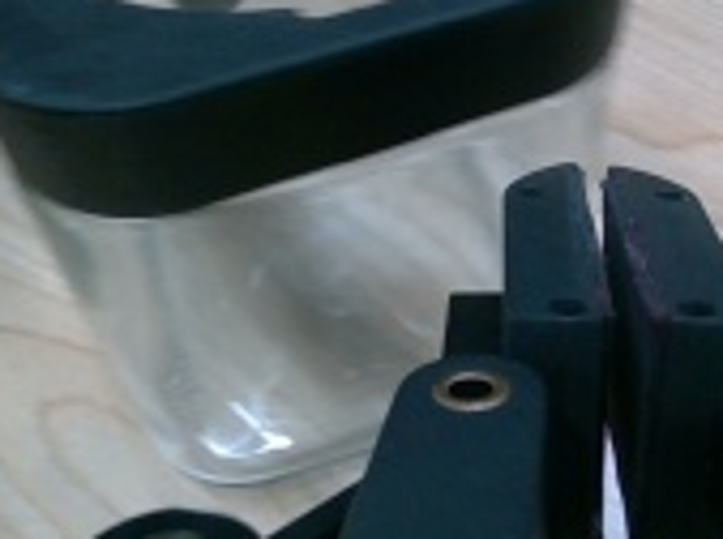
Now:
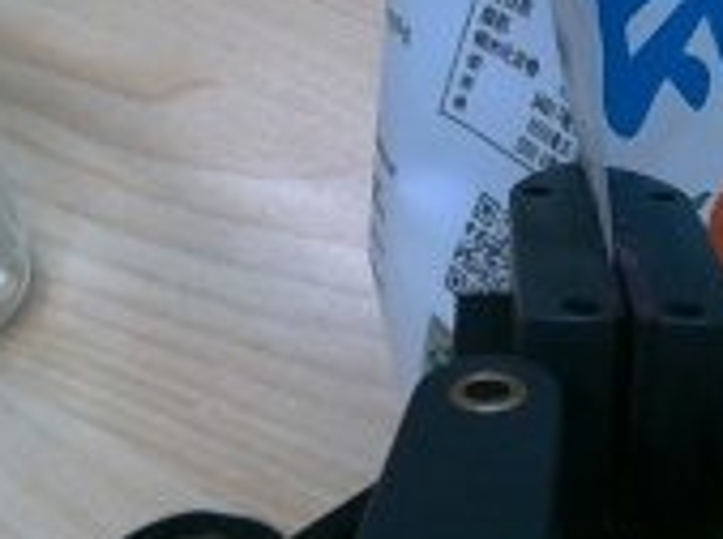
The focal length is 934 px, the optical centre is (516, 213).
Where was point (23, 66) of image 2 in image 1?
hidden
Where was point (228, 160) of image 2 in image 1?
out of view
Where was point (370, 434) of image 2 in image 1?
out of view
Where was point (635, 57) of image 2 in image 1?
out of view
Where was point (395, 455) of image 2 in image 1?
on the gripper
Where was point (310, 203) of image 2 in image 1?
out of view
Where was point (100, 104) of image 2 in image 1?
[602, 142]
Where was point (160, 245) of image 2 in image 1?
hidden
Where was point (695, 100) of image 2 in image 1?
out of view
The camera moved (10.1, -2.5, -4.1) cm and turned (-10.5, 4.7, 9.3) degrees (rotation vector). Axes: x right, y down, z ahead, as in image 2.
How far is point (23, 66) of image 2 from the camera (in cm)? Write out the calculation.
In image 1: hidden, so can't triangulate
Depth by eye ≈ 23.9 cm
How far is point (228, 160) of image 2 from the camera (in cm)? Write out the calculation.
In image 1: out of view, so can't triangulate
Depth by eye ≈ 22.4 cm
